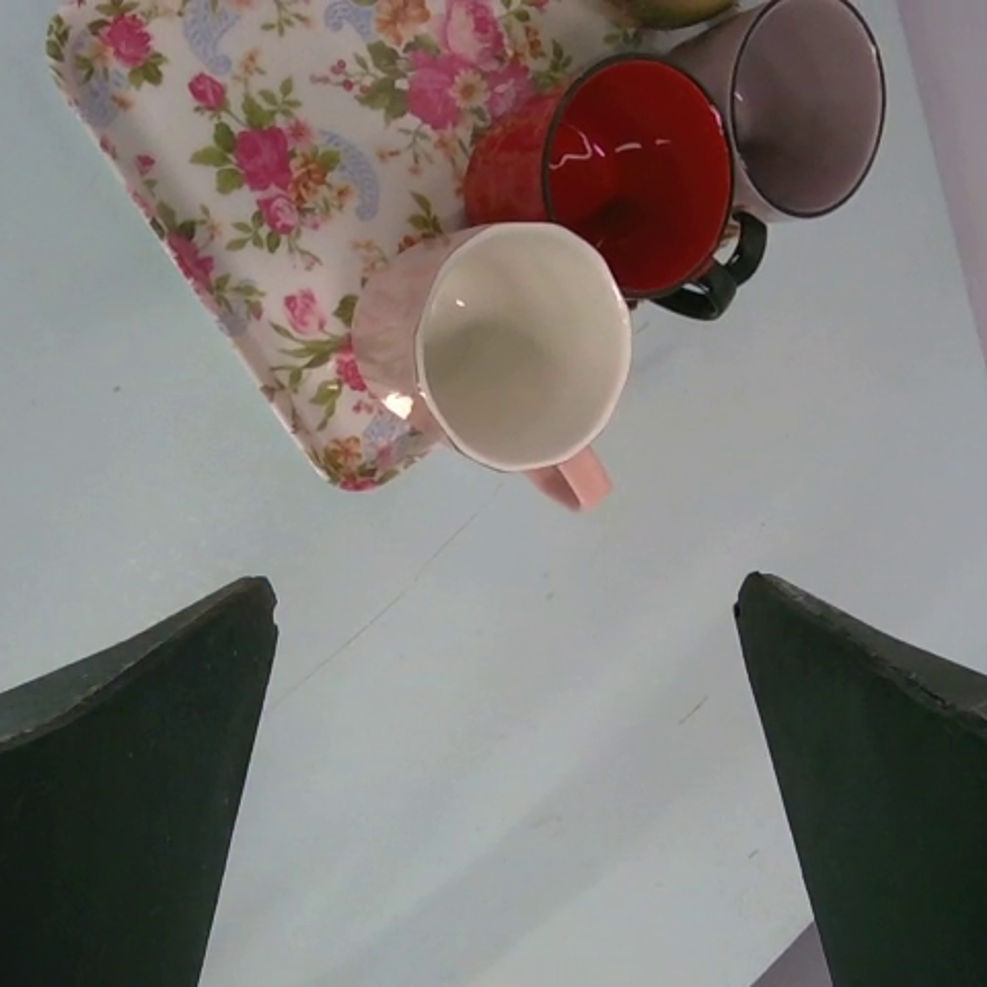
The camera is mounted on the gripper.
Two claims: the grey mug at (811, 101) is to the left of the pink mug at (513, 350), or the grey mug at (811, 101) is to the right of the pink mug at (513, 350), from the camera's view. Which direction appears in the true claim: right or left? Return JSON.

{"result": "right"}

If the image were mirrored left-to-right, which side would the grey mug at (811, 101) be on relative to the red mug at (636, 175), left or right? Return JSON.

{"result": "left"}

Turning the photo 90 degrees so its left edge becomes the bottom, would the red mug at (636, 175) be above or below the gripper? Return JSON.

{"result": "above"}

